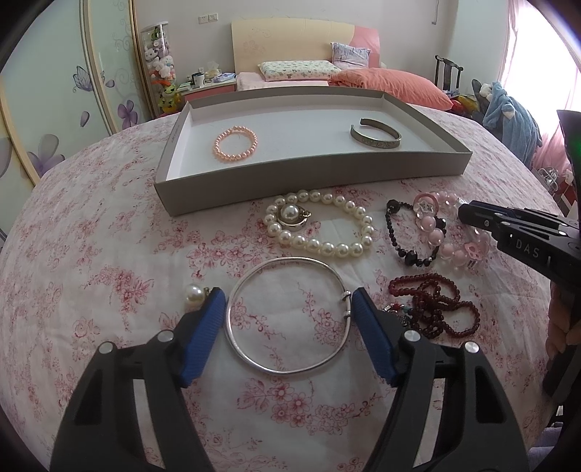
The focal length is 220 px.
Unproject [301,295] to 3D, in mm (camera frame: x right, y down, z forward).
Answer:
(7, 33, 125)

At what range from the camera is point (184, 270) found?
13.3 centimetres

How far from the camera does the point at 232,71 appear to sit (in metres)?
1.628

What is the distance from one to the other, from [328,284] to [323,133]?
0.191 metres

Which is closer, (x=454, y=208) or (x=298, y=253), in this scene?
(x=298, y=253)

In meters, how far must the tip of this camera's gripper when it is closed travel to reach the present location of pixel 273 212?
0.060

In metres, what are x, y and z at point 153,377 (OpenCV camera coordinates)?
(-0.043, 0.044, 0.050)

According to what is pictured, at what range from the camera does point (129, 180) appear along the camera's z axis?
0.197m

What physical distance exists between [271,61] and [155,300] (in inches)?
87.48

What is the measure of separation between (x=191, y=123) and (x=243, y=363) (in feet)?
0.984

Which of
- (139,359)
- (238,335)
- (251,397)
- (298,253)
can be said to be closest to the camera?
(139,359)

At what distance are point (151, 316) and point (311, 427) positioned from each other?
0.110 metres

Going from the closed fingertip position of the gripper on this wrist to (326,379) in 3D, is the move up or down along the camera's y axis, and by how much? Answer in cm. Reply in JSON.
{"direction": "down", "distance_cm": 3.8}

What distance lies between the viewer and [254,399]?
0.088 meters

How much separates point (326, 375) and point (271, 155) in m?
0.193

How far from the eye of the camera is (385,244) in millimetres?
147

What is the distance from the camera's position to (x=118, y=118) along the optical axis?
1.062m

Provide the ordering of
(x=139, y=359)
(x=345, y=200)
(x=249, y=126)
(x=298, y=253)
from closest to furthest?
(x=139, y=359), (x=298, y=253), (x=345, y=200), (x=249, y=126)

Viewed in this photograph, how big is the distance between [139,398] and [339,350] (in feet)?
0.389

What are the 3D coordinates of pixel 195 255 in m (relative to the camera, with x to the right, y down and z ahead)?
(-0.064, 0.013, 0.140)

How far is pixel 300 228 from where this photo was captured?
155 mm

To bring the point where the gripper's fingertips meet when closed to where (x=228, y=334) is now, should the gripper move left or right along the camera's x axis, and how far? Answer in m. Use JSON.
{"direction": "left", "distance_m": 0.033}

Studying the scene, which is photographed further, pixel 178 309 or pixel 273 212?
pixel 273 212

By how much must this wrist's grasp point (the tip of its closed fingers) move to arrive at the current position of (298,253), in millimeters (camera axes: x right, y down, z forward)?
(6, -24, 13)

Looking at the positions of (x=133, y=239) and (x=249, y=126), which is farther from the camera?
(x=249, y=126)

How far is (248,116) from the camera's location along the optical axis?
277 mm

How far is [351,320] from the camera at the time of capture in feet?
0.378
